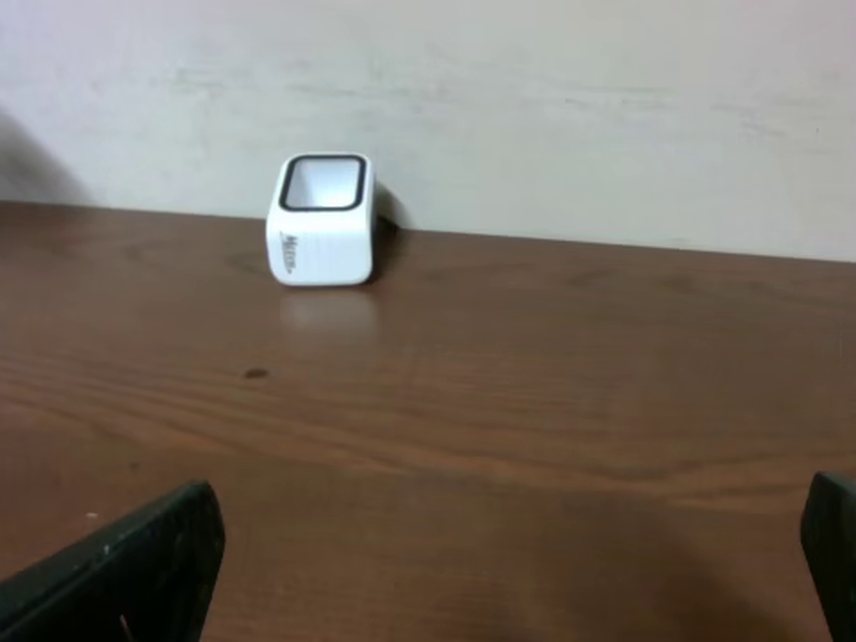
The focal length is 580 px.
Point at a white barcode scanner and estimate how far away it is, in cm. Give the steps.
Location: (320, 220)
Opposite edges: (268, 219), (373, 219)
Span in pixels = 373 - 268 = 105 px
Physical span ≈ 8.7 cm
Distance from the camera = focal length · physical span / span in pixels = 580 · 8.7 / 105 = 48.1 cm
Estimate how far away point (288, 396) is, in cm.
37.8
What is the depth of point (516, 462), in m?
0.331
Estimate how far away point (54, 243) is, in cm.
57.3
